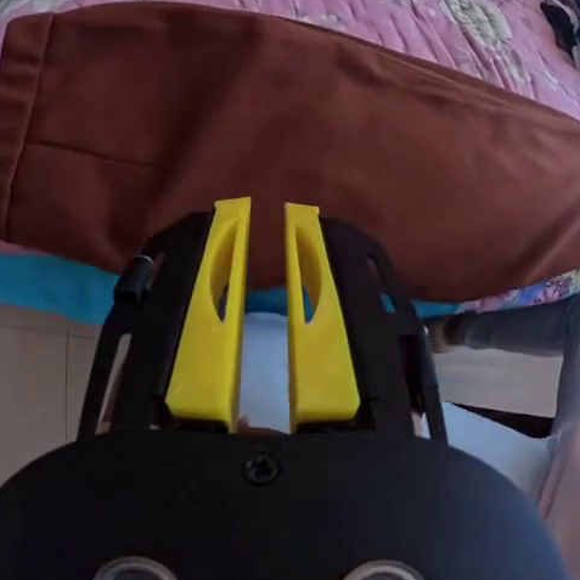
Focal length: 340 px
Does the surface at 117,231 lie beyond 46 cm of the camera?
No.
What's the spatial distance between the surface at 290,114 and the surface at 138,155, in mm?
132 mm.
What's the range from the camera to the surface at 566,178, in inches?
15.0 in.
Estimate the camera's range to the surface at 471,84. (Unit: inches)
14.2 in.
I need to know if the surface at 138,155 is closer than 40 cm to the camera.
Yes.
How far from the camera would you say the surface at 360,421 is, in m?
0.070 m.
